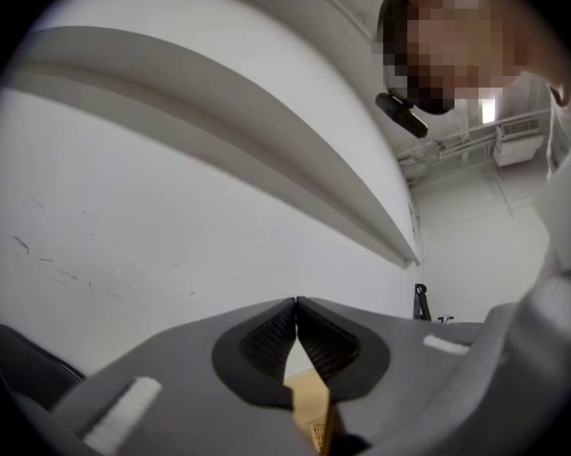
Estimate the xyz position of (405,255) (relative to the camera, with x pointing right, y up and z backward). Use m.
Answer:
(1.488, -0.342, -1.458)

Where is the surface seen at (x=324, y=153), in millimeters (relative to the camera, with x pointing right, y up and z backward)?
(125, 240, -424)

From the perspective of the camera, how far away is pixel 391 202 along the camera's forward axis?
2.632 feet

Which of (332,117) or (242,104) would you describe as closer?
(242,104)

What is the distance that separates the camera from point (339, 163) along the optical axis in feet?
1.470

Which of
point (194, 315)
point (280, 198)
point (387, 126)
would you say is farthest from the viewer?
point (387, 126)

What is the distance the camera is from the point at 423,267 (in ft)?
5.951

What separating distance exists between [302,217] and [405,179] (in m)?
2.882

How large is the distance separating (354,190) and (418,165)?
8.674ft

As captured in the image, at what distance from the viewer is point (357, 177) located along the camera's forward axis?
1.613 feet

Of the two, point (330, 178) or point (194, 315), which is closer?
point (194, 315)

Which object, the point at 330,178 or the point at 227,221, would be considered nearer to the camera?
the point at 227,221

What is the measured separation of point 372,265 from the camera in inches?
32.93

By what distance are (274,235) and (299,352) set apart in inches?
15.56

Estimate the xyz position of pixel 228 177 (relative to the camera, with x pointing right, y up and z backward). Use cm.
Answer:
(-15.2, 13.5, -36.3)

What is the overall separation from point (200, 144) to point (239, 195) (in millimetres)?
175

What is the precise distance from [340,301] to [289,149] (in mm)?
630

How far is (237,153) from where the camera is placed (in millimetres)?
389

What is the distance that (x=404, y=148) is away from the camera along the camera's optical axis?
1.692 meters

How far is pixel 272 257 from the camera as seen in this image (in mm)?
403

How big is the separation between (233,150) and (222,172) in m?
0.086

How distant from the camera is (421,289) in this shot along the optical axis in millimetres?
1505

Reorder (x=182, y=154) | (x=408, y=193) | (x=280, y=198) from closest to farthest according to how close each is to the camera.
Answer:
1. (x=182, y=154)
2. (x=280, y=198)
3. (x=408, y=193)
